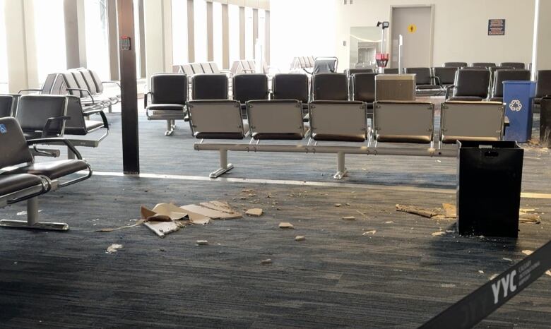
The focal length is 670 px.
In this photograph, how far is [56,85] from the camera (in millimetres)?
10383

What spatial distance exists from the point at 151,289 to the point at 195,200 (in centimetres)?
207

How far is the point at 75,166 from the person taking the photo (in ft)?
15.8

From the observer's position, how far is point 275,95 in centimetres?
831

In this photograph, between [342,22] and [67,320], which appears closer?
[67,320]

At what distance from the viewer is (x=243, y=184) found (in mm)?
6121

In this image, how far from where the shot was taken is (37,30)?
11023 mm

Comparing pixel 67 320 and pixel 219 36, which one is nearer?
pixel 67 320

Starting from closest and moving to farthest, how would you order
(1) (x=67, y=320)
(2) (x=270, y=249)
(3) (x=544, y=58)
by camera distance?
(1) (x=67, y=320) < (2) (x=270, y=249) < (3) (x=544, y=58)

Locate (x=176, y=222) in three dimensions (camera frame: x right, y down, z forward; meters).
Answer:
(-0.70, 0.41, 4.77)

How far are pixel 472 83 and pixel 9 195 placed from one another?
7285 millimetres

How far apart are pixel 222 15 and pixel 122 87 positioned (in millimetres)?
13570

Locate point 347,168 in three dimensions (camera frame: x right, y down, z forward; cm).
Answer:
(74, 4, 690)

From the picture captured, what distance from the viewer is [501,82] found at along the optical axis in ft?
31.8

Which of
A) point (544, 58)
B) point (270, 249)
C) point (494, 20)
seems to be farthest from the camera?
point (494, 20)

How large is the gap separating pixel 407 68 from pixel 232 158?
16.7 ft

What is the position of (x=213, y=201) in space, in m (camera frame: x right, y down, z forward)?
(-0.50, 0.30, 5.41)

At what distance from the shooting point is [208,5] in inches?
742

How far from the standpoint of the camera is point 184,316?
312 centimetres

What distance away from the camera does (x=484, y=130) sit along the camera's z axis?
5.90m

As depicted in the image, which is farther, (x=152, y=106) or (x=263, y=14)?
(x=263, y=14)

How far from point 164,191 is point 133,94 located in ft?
3.98

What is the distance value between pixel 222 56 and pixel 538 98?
11777mm
